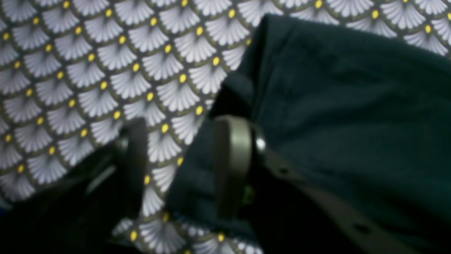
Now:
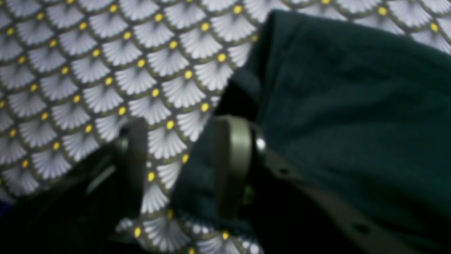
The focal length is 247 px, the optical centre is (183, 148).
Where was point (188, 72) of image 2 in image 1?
[183, 76]
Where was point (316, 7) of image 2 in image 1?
[309, 11]
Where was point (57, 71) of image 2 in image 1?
[52, 75]
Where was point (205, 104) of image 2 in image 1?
[200, 107]
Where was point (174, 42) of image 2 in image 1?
[168, 46]
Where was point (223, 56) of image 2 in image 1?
[217, 60]
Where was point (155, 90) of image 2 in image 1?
[150, 93]
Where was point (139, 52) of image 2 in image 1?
[134, 57]
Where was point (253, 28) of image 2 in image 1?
[247, 32]
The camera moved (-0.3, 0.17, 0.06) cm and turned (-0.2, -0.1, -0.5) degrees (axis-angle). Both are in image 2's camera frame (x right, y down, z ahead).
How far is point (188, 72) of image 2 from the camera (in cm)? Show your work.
Same point in image 1: (183, 76)
Lens distortion: small
Without the rotation = (183, 76) rotated by (0.2, 0.1, 0.5) degrees = (184, 75)
Disparity in x = 184 - 188 = -4 px, too small to triangulate
Depth by eye: about 18.3 cm
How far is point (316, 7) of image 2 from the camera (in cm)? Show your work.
Same point in image 1: (309, 11)
Lens distortion: small
Without the rotation = (309, 11) rotated by (0.2, 0.1, 0.5) degrees = (311, 11)
Disparity in x = 311 - 316 = -5 px, too small to triangulate
Depth by eye: about 17.8 cm
